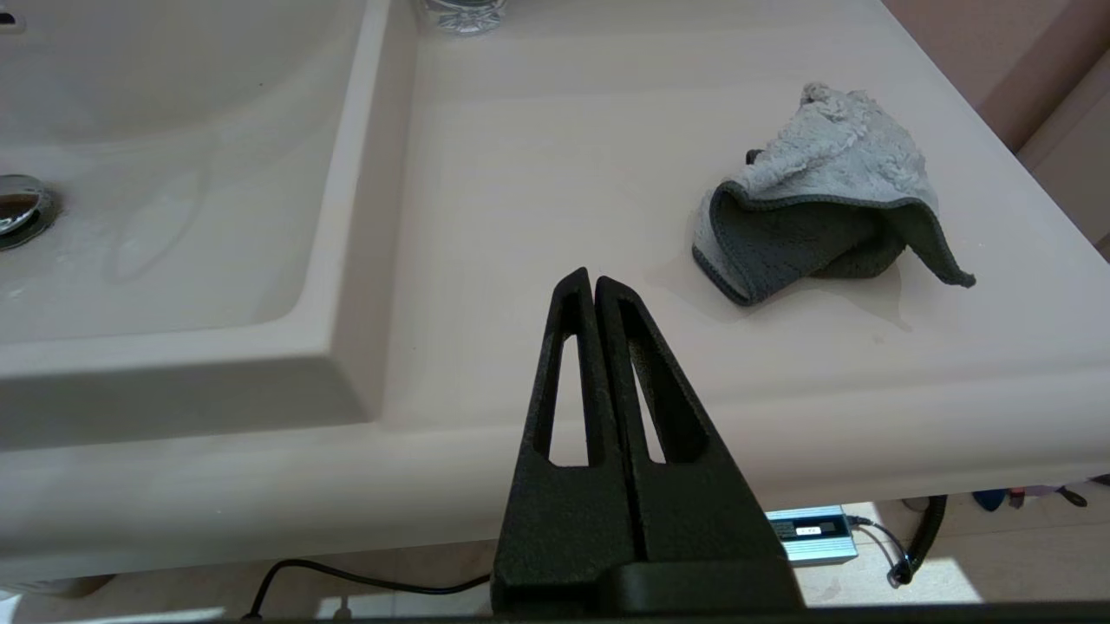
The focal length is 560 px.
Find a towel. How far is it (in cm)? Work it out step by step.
Location: (826, 204)
Opposite edges: (702, 201), (928, 181)
Size in the image = sqrt((928 - 702)^2 + (201 - 181)^2) = 227 px
Actual size ≈ 10.6 cm
Depth = focal length * actual size / size in the image = 560 * 10.6 / 227 = 26.1 cm
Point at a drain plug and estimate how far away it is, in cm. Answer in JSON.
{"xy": [29, 209], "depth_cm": 37.1}
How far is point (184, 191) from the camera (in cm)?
37.9
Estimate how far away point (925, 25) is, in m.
0.538
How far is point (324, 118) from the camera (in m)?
0.379
